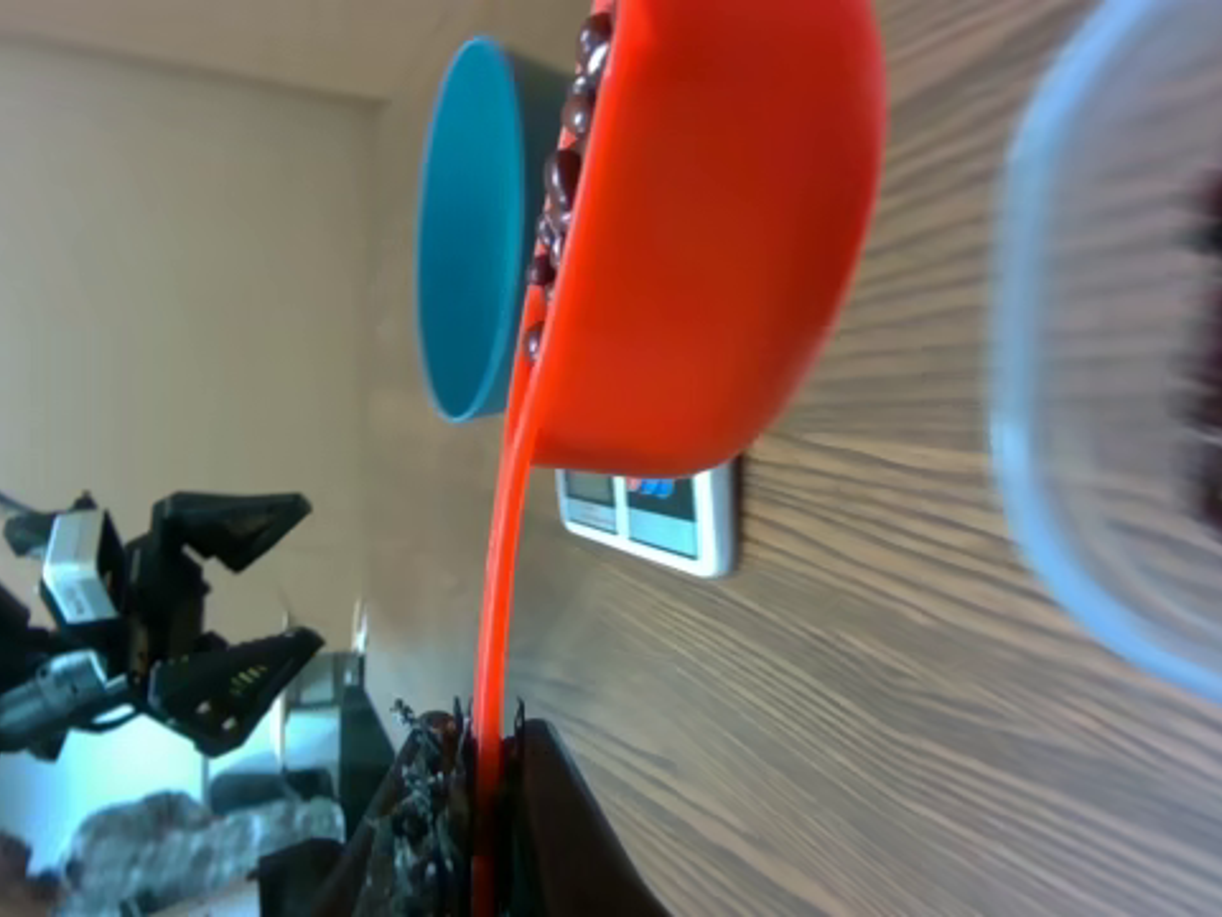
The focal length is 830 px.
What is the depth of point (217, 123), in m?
1.023
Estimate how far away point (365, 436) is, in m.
1.184
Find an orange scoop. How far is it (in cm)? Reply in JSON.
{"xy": [625, 357], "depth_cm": 9.5}
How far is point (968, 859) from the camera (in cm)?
23.8
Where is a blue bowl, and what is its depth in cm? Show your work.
Pixel: (495, 128)
Endpoints: (439, 411), (509, 53)
Span in pixels = √((509 − 439)² + (411 − 53)²) = 365 px
Physical span ≈ 16.5 cm
Distance from the camera = focal length × physical span ÷ span in pixels = 830 × 16.5 ÷ 365 = 37.5 cm
